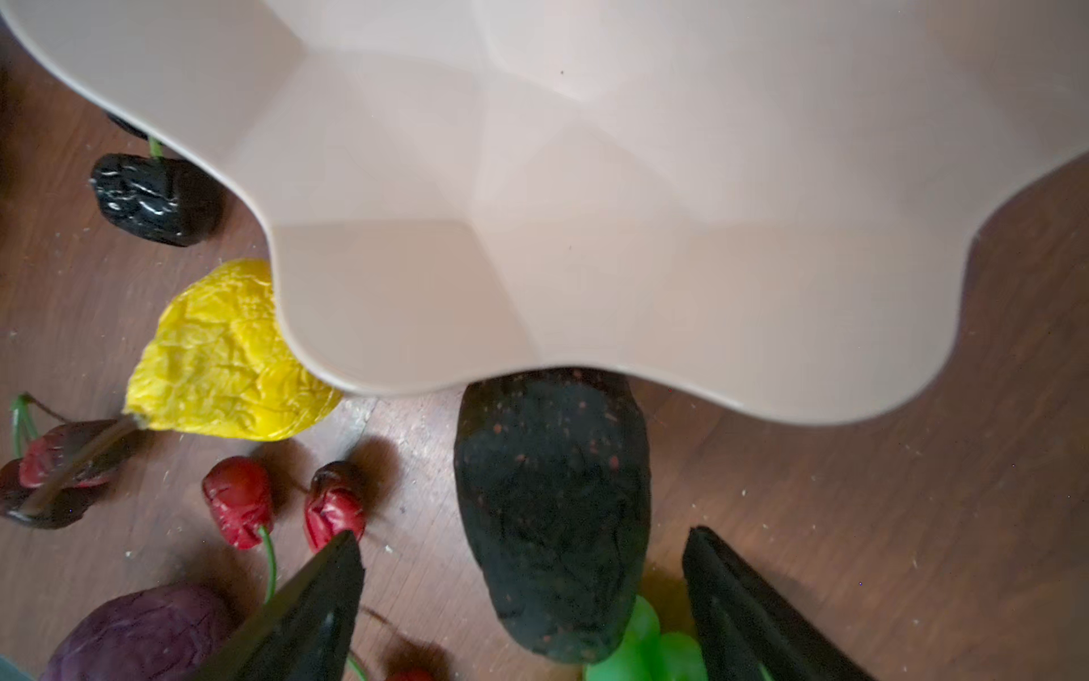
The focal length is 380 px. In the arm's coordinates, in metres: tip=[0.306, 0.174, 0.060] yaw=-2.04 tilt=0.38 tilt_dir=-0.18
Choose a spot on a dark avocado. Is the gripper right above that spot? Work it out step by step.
Dark avocado: at (554, 506)
Spot straight below the gripper: (520, 550)
Gap right in the picture ≈ 0.008 m
Gap up in the picture ≈ 0.017 m
Picture right, in the arm's axes = (cos(yaw), sin(yaw)) = (cos(-2.04), sin(-2.04)) = (-0.452, -0.892)
Picture up, in the arm's axes = (-sin(yaw), cos(yaw)) = (0.892, -0.452)
Move = gap right · picture right + gap up · picture up = 0.008 · (-0.452, -0.892) + 0.017 · (0.892, -0.452) = (0.012, -0.015) m
Goal = tip + move = (0.306, 0.174) + (0.012, -0.015) = (0.318, 0.159) m
Length of the move = √(0.012² + (-0.015)²) = 0.019 m
Lined up (within 0.02 m)? 0.019 < 0.02, so yes
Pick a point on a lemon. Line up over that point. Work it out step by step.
Lemon: at (225, 364)
Spot straight below the gripper: (520, 550)
Gap right in the picture ≈ -0.080 m
Gap up in the picture ≈ 0.041 m
Picture right, in the arm's axes = (cos(yaw), sin(yaw)) = (cos(-2.04), sin(-2.04)) = (-0.452, -0.892)
Picture up, in the arm's axes = (-sin(yaw), cos(yaw)) = (0.892, -0.452)
Move = gap right · picture right + gap up · picture up = -0.080 · (-0.452, -0.892) + 0.041 · (0.892, -0.452) = (0.073, 0.053) m
Goal = tip + move = (0.306, 0.174) + (0.073, 0.053) = (0.379, 0.227) m
Length of the move = √(0.073² + 0.053²) = 0.090 m
Lined up before the move (within 0.02 m)? 0.090 ≥ 0.02, so no
